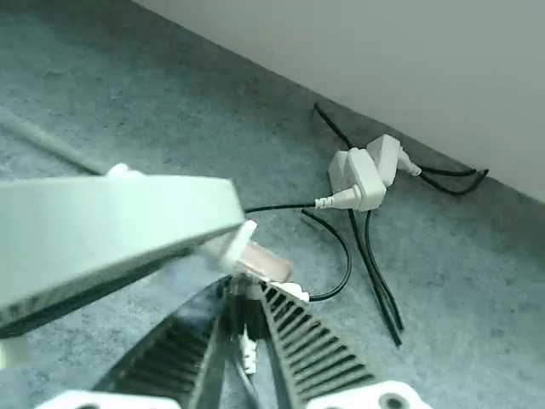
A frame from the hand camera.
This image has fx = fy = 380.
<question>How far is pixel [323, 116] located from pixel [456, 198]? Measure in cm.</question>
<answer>~16.5 centimeters</answer>
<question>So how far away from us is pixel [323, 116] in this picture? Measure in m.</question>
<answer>The depth is 0.426 meters.</answer>
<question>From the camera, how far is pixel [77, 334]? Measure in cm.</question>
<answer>Around 24.3 centimeters.</answer>
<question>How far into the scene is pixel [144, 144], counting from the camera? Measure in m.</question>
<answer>0.350 meters from the camera.</answer>
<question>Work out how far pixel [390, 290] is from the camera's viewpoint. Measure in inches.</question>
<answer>Close to 12.4 inches.</answer>
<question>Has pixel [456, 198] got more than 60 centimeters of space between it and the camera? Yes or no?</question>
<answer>No.</answer>
